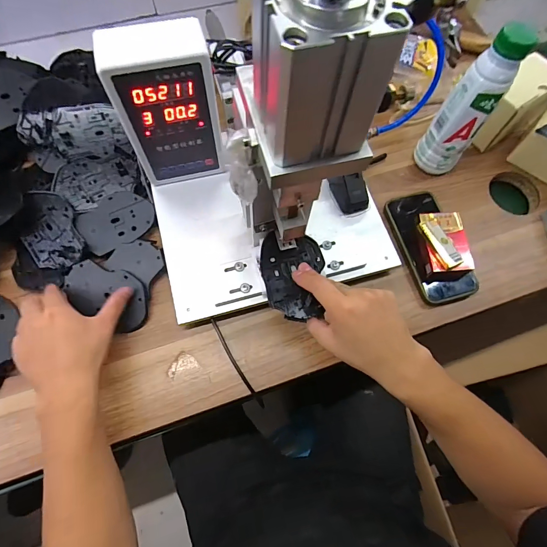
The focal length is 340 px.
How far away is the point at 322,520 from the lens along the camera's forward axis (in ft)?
1.179

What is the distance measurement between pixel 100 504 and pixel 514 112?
0.704 meters

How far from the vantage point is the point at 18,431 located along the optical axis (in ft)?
1.287

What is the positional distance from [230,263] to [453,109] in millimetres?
356

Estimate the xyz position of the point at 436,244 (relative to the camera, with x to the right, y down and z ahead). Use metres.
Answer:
(0.212, -0.038, 0.440)

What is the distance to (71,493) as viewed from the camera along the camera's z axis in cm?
31.1

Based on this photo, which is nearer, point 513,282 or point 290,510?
point 290,510

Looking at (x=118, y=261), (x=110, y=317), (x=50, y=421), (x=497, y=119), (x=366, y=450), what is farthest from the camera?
(x=366, y=450)

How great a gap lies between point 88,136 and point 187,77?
0.721 feet

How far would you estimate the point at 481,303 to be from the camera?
47.5 cm

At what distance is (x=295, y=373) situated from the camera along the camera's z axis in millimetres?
423

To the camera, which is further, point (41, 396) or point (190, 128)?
point (190, 128)

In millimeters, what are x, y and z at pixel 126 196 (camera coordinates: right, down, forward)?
(-207, -107, 474)

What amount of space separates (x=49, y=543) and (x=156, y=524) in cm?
85.9

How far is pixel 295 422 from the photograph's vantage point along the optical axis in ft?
2.878

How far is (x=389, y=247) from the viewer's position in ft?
1.519

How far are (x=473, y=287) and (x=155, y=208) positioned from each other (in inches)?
17.61

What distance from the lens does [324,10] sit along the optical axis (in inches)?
6.12

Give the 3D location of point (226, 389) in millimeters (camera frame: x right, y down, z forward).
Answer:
(-59, 143, 415)

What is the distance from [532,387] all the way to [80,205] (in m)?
1.240

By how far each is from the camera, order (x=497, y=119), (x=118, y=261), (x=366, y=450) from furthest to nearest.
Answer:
(x=366, y=450) → (x=497, y=119) → (x=118, y=261)

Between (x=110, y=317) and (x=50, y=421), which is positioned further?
(x=110, y=317)

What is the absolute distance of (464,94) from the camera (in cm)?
42.1
